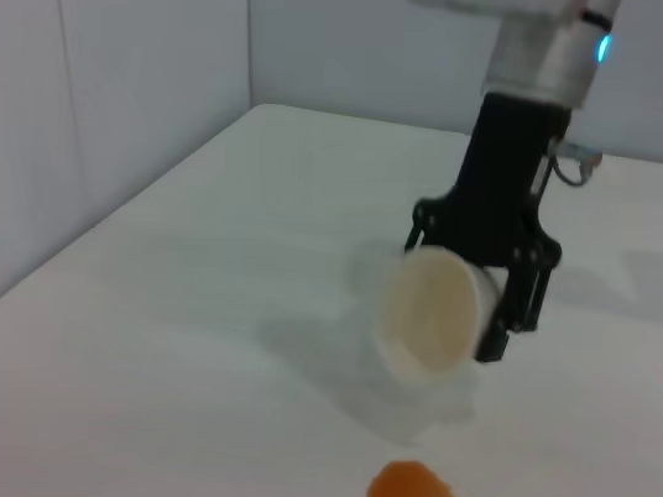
The distance between the camera and the surface at x=178, y=383 comes out to 47.7 cm.
The estimated distance from the surface at x=155, y=454 to the surface at x=385, y=378 is 15.8 cm.
Measured from the camera, the surface at x=385, y=378 is 50.0 cm away.
In this image, the depth of the surface at x=155, y=454 is roughly 42.3 cm.
From the surface at x=584, y=287 to the surface at x=178, y=383 it is 34.5 cm.
The z-distance from the camera to the surface at x=64, y=386 is 46.7 cm.
